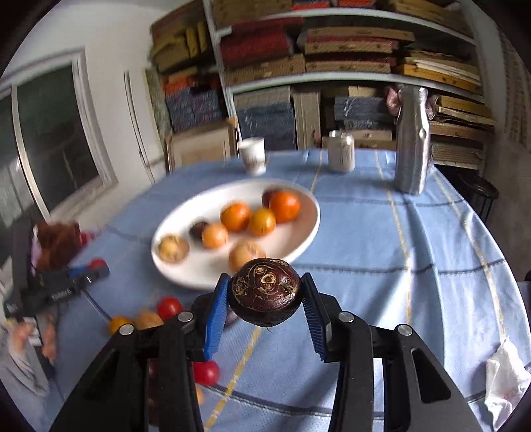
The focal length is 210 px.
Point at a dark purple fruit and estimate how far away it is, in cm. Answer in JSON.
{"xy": [265, 291], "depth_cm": 10.4}
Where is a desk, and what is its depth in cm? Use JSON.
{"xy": [414, 252], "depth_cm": 21.8}
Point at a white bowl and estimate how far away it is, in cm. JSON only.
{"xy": [308, 232], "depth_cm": 24.8}
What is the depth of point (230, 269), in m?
0.230
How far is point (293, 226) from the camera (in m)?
0.299
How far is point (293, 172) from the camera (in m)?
0.495
